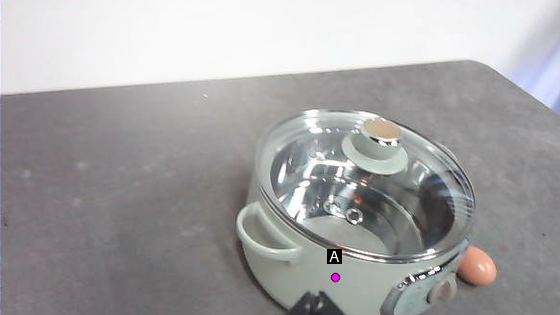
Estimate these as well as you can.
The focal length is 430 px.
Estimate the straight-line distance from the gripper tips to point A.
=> 0.263 m
